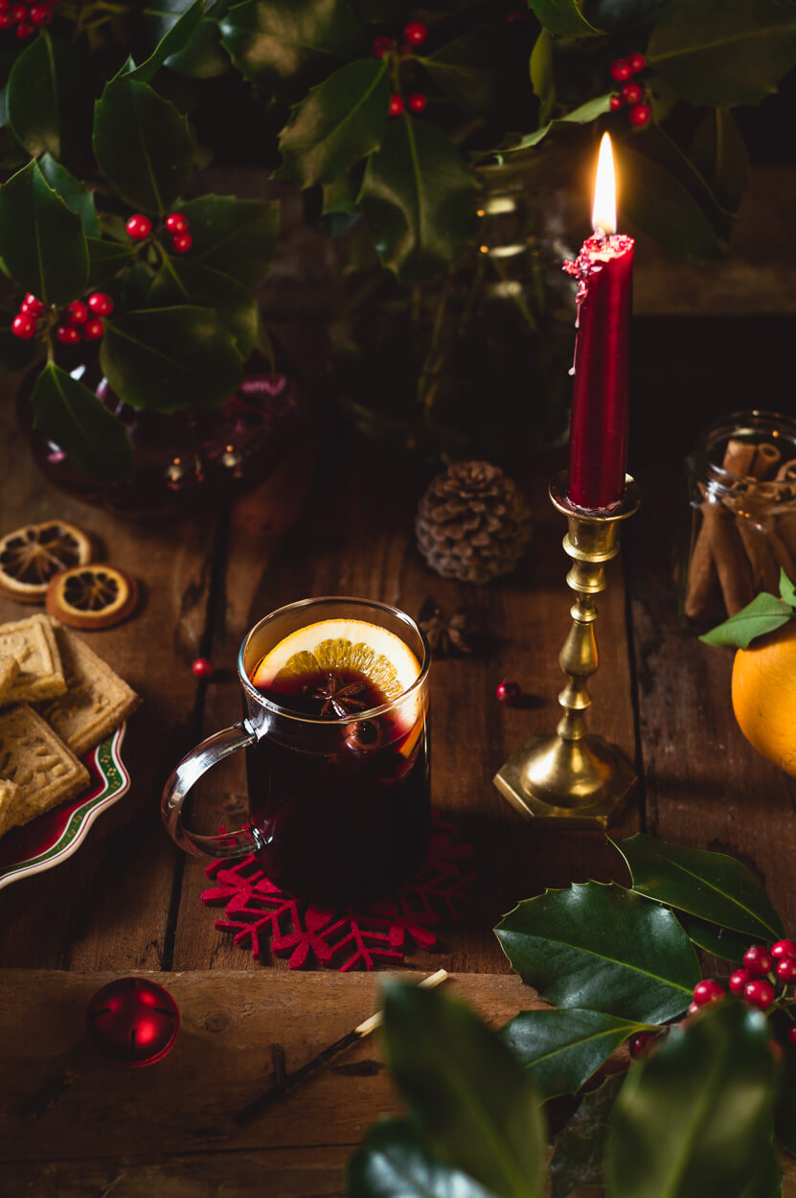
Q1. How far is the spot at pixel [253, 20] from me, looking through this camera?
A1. Somewhere near 715 mm.

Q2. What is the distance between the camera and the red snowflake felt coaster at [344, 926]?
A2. That's 677 mm.

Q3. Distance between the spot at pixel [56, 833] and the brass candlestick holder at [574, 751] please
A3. I'd say 217 mm.

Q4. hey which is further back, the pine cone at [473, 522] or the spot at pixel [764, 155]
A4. Probably the spot at pixel [764, 155].

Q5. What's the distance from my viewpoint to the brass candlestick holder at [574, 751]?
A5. Roughly 719 mm from the viewpoint.

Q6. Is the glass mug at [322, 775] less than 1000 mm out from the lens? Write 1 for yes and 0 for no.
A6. 1

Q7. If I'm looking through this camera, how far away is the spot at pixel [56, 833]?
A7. Its depth is about 683 mm.

